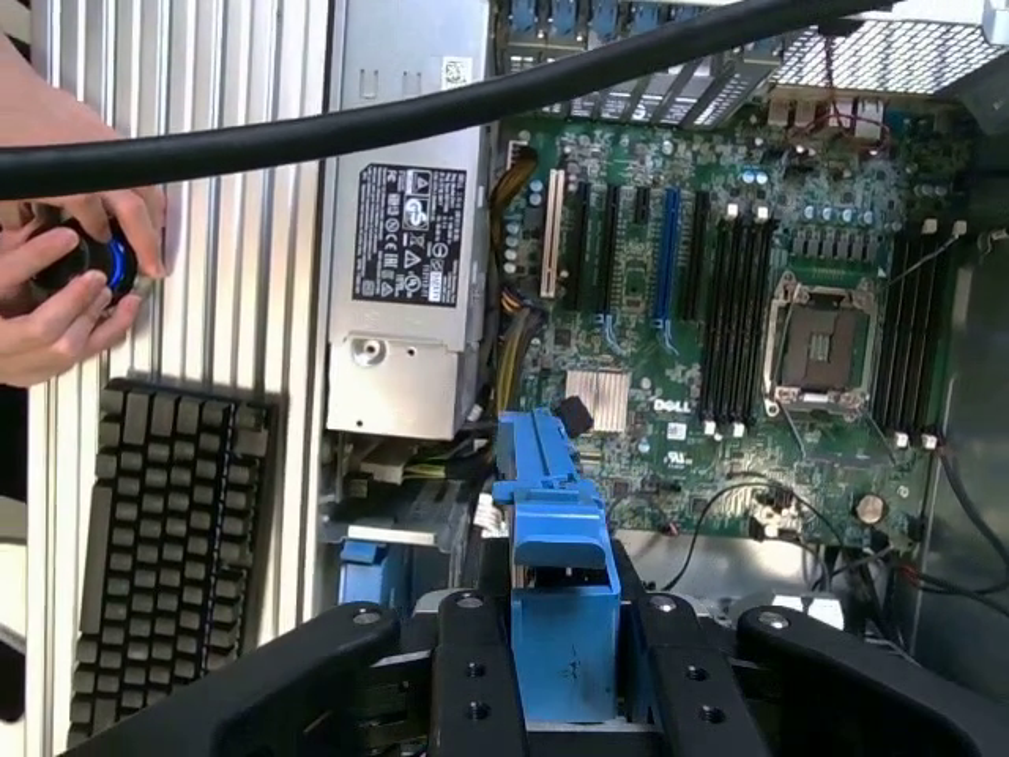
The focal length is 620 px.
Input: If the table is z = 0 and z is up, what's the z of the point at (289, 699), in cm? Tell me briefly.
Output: It's 38.6 cm up.
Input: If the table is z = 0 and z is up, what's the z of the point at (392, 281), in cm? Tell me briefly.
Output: Its height is 16.6 cm.
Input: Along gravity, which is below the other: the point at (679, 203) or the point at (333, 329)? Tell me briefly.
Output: It's the point at (679, 203).
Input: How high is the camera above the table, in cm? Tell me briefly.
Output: The camera is at 46.5 cm.
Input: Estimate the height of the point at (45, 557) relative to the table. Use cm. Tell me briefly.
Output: Its height is 0.0 cm.
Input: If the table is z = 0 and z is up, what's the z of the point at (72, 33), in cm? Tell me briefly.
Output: It's 0.0 cm up.
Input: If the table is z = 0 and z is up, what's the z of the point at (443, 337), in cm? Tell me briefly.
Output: It's 16.6 cm up.
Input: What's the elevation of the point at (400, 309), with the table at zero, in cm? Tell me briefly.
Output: It's 16.6 cm up.
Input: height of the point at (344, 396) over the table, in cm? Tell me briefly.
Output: Its height is 16.6 cm.
